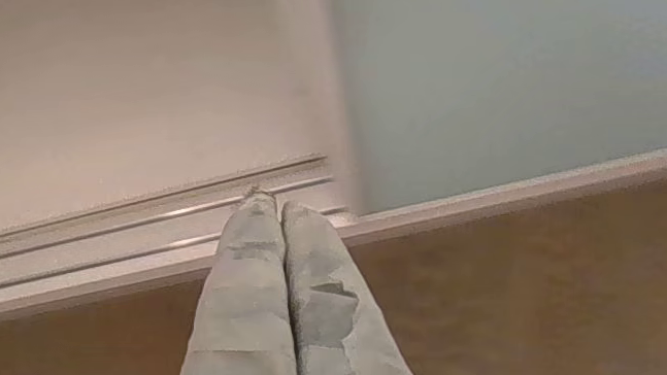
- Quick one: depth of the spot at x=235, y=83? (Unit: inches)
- 35.8 in
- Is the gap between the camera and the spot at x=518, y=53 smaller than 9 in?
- no
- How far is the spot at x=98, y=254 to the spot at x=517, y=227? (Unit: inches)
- 21.9 in
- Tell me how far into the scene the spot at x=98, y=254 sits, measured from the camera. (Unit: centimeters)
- 86.0 cm
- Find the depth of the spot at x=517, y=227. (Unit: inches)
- 36.2 in
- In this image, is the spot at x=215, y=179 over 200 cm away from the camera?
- no
